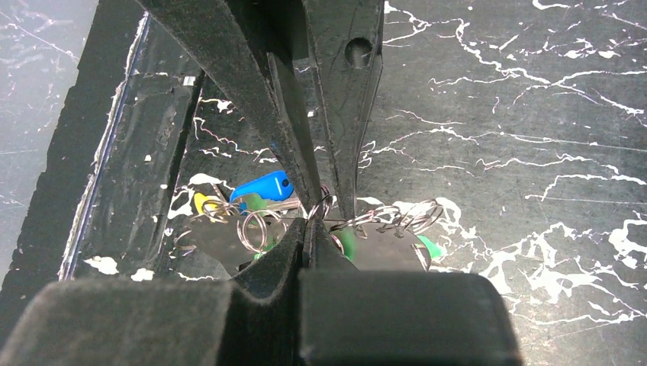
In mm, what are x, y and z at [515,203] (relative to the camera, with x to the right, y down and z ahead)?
(129, 12, 222)

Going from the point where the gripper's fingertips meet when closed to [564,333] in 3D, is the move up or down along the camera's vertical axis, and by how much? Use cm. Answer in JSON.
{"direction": "down", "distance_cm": 7.4}

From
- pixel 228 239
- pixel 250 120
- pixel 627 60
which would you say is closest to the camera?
pixel 250 120

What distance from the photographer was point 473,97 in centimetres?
24.2

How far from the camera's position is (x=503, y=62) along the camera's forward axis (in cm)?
24.5

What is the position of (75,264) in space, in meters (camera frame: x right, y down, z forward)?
(-0.199, 0.062, 0.262)

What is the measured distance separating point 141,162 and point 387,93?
207 millimetres

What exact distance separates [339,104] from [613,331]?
0.738ft

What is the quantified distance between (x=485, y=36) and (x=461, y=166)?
0.10m

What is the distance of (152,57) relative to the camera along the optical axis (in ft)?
0.97

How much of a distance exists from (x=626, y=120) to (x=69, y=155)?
1.408ft

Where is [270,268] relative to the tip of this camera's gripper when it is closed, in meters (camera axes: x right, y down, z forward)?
(-0.006, 0.004, -0.061)

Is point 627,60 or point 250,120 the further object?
point 627,60

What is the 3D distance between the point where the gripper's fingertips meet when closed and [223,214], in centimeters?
6.7

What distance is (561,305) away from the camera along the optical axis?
20.6 cm

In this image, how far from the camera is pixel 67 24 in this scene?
0.31 m

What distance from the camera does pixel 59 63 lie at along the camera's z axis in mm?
304

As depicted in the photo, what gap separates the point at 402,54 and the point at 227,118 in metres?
0.15

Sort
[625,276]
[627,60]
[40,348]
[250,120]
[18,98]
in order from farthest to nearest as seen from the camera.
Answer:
[18,98], [627,60], [625,276], [250,120], [40,348]

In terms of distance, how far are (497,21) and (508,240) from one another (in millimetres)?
167

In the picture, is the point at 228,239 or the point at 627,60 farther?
the point at 627,60

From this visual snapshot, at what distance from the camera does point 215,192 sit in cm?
25.5

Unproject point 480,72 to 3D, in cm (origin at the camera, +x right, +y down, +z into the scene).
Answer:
(11.7, -8.5, 24.5)

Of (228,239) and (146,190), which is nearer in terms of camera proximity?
(228,239)

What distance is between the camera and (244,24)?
0.09m

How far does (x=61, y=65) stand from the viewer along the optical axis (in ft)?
1.00

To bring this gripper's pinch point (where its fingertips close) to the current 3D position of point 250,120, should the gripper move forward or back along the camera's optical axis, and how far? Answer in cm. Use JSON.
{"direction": "back", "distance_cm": 3.6}
